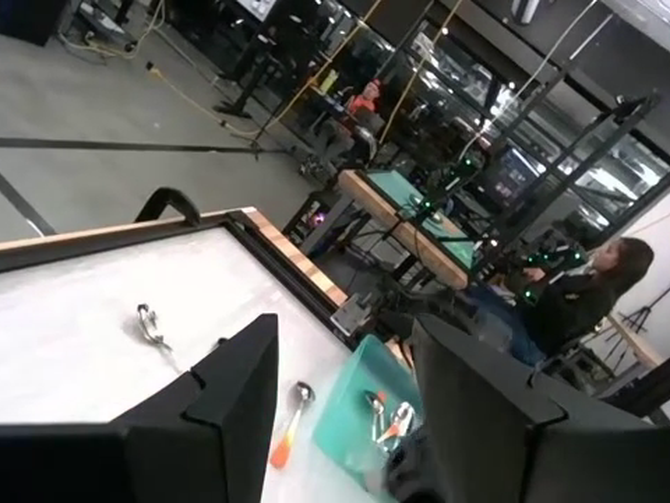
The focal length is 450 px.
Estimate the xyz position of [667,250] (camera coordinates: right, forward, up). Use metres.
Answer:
(3.373, 4.795, 0.005)

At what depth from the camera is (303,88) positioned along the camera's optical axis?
4178 millimetres

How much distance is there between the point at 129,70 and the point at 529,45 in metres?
3.872

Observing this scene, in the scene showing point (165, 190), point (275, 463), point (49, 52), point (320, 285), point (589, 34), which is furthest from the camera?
point (589, 34)

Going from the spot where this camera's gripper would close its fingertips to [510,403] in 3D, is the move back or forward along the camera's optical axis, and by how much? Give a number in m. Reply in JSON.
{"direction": "back", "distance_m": 0.044}

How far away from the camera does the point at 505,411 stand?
6.7cm

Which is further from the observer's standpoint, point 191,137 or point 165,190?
point 191,137

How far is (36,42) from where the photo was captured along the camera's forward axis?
2992 millimetres

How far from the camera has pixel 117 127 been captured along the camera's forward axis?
9.483 feet

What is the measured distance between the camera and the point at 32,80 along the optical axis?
103.20 inches

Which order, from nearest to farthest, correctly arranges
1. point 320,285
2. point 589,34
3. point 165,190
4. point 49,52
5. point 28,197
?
point 165,190 → point 320,285 → point 28,197 → point 49,52 → point 589,34

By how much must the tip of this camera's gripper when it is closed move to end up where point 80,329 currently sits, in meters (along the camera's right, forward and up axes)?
(-0.282, 0.366, -0.065)

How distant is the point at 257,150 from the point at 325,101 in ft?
2.730

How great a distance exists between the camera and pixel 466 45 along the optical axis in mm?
4796

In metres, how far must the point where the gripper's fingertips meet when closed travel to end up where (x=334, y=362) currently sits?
0.697

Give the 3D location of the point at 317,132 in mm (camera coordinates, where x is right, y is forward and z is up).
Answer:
(-199, 4922, 1293)

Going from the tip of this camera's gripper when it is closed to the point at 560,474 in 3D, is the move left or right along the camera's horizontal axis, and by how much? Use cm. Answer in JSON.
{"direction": "right", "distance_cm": 2.4}

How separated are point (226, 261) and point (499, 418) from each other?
29.98 inches

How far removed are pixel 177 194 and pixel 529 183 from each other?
3.138m

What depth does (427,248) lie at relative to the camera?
2.100 metres

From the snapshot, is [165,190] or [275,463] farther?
[165,190]

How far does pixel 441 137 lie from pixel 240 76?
236.9 cm

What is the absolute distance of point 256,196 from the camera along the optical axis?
3.567 meters

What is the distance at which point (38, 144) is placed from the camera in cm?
217.3

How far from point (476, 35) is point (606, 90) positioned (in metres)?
1.382

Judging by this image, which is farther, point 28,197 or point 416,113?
point 416,113

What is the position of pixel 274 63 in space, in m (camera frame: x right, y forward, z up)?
(-0.598, 4.380, 1.826)
